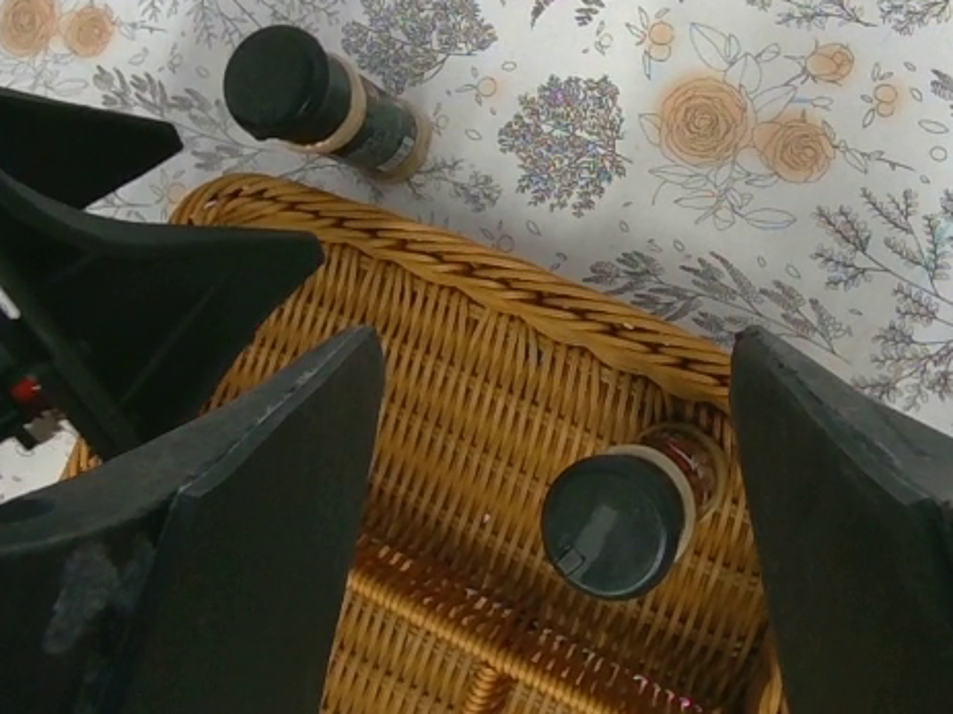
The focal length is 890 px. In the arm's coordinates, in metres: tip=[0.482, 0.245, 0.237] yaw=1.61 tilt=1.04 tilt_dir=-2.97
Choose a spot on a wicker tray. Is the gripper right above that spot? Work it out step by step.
Wicker tray: pixel (538, 373)
Spot straight below the gripper: (666, 354)
Error right in the picture ≈ -0.059 m
Error up in the picture ≈ -0.007 m
Picture right, in the arm's axes = (cos(yaw), sin(yaw)) = (cos(1.61), sin(1.61)) = (-0.039, 0.999)
Picture up, in the arm's axes = (-sin(yaw), cos(yaw)) = (-0.999, -0.039)
Move = error right × picture right + error up × picture up = -0.059 × (-0.039, 0.999) + (-0.007) × (-0.999, -0.039) = (0.009, -0.059) m
Target = tip + move = (0.482, 0.245) + (0.009, -0.059) = (0.491, 0.186) m
Distance to move = √(0.009² + (-0.059)²) = 0.060 m
Lined up (within 0.02 m)? 0.060 ≥ 0.02, so no
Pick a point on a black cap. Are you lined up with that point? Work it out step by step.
Black cap: pixel (610, 509)
Spot straight below the gripper: (666, 354)
Error right in the picture ≈ -0.011 m
Error up in the picture ≈ -0.045 m
Picture right, in the arm's axes = (cos(yaw), sin(yaw)) = (cos(1.61), sin(1.61)) = (-0.039, 0.999)
Picture up, in the arm's axes = (-sin(yaw), cos(yaw)) = (-0.999, -0.039)
Move = error right × picture right + error up × picture up = -0.011 × (-0.039, 0.999) + (-0.045) × (-0.999, -0.039) = (0.045, -0.009) m
Target = tip + move = (0.482, 0.245) + (0.045, -0.009) = (0.527, 0.236) m
Distance to move = √(0.045² + (-0.009)²) = 0.046 m
Lined up (within 0.02 m)? 0.046 ≥ 0.02, so no
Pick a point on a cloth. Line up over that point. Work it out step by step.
Cloth: pixel (896, 46)
Spot straight below the gripper: (666, 354)
Error right in the picture ≈ 0.092 m
Error up in the picture ≈ 0.125 m
Picture right, in the arm's axes = (cos(yaw), sin(yaw)) = (cos(1.61), sin(1.61)) = (-0.039, 0.999)
Picture up, in the arm's axes = (-sin(yaw), cos(yaw)) = (-0.999, -0.039)
Move = error right × picture right + error up × picture up = 0.092 × (-0.039, 0.999) + 0.125 × (-0.999, -0.039) = (-0.128, 0.087) m
Target = tip + move = (0.482, 0.245) + (-0.128, 0.087) = (0.354, 0.332) m
Distance to move = √((-0.128)² + 0.087²) = 0.155 m
Lined up before moving (within 0.02 m)? 0.155 ≥ 0.02, so no
